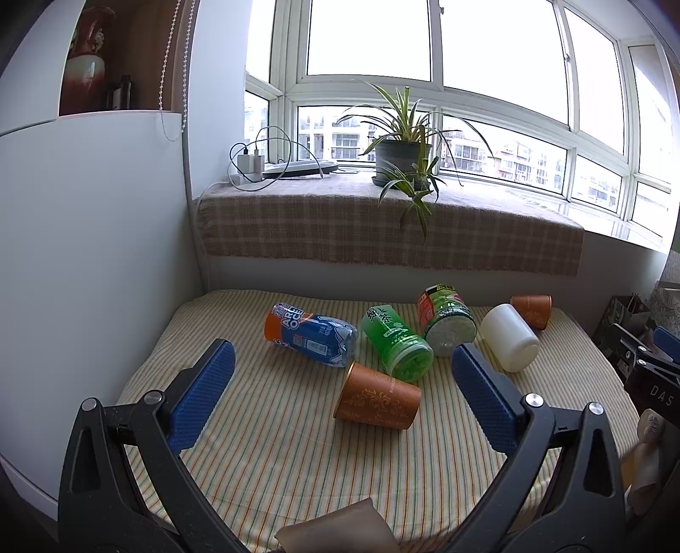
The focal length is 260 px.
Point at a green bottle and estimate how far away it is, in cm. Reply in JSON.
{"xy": [407, 356], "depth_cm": 30.0}
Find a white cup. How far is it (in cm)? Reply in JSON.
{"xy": [513, 342], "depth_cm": 30.9}
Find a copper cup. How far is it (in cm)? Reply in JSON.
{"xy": [372, 398], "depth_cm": 24.4}
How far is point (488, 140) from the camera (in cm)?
106.8
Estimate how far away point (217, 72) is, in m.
0.469
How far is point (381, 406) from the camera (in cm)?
24.2
